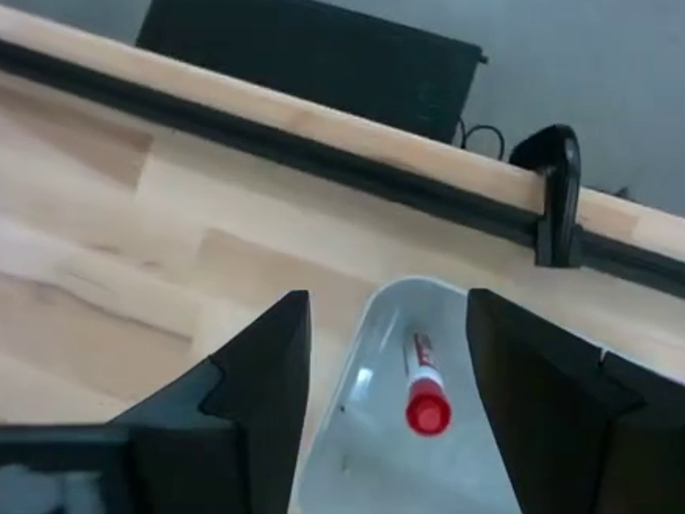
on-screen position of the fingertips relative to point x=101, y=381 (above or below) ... above
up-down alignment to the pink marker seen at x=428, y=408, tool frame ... down: 84mm
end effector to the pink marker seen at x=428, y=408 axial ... 71mm
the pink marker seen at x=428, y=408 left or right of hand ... right
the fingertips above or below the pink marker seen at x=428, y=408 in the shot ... above
